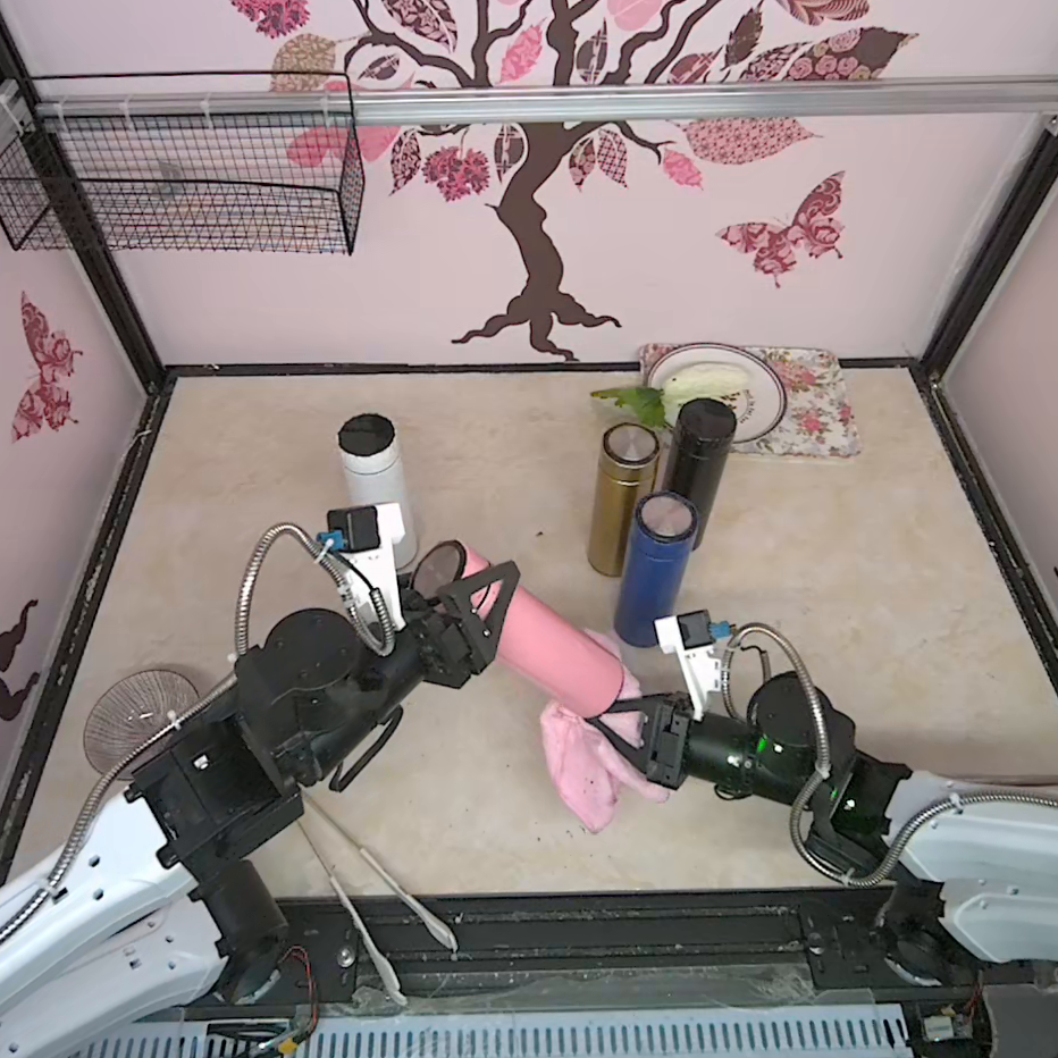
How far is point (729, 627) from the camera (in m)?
0.723
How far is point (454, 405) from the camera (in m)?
1.201
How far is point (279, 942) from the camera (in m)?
0.667
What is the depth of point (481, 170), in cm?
104.6
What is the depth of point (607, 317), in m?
1.227
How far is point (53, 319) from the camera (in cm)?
99.9
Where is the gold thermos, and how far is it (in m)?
(630, 455), 0.853 m
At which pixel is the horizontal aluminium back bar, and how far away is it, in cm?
(48, 98), 93.2 cm
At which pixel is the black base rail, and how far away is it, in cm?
(479, 955), 76.3 cm
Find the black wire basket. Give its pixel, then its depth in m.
(56, 183), 0.980 m
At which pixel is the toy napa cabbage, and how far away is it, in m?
(685, 383), 1.155 m
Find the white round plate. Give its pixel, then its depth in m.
(727, 372), 1.168 m
